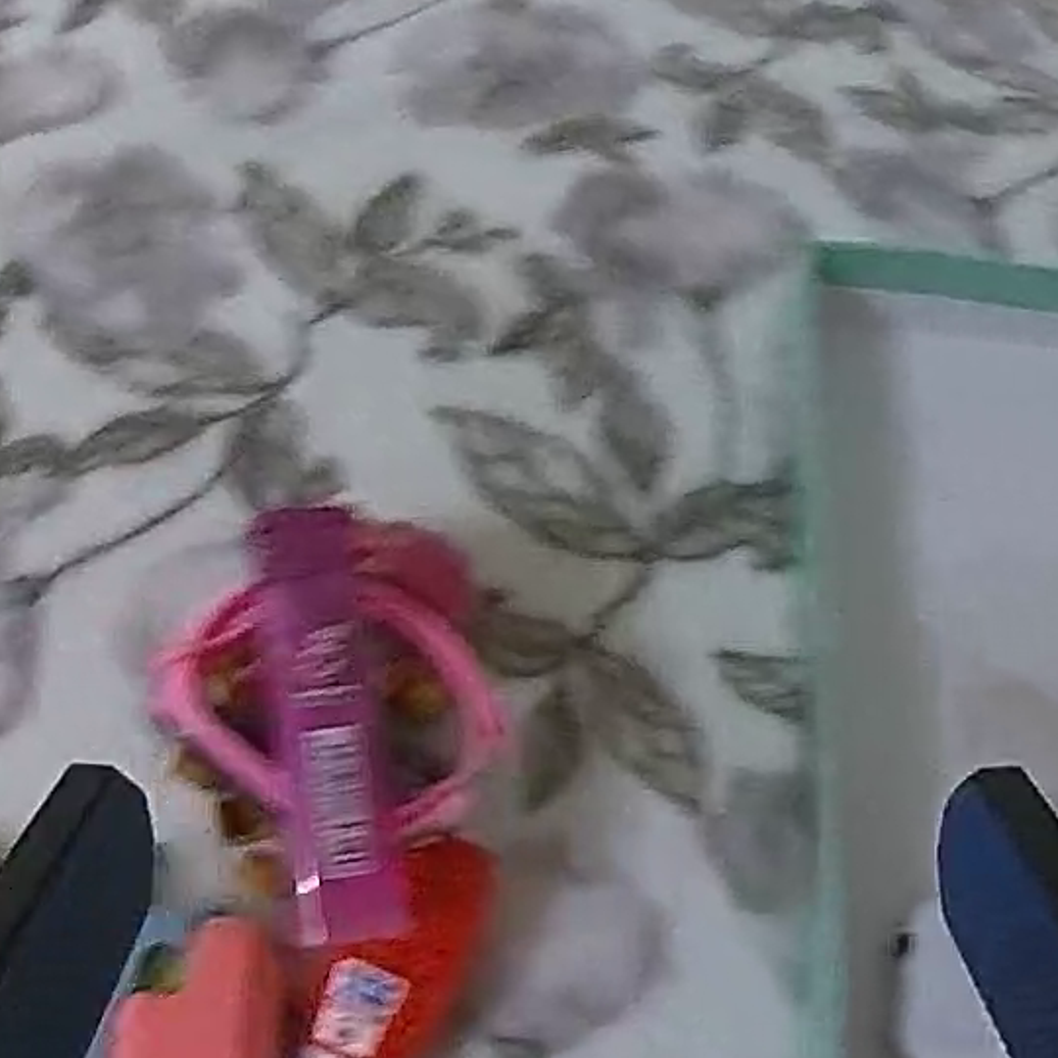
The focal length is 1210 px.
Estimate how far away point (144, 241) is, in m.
0.32
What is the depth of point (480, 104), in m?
0.35
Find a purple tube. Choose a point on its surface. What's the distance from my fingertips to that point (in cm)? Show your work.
Where the fingertips would meet: at (535, 778), depth ≈ 13.1 cm
Purple tube: at (341, 847), depth ≈ 20.1 cm
Forward = object depth − fingertip depth = 20.1 − 13.1 = 7.0 cm
Right of the fingertips ≈ -3.4 cm
Down from the fingertips ≈ 3.2 cm
Total distance = √(forward² + right² + down²) = √(7.0² + (-3.4)² + 3.2²) = 8.4 cm
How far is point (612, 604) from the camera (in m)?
0.28
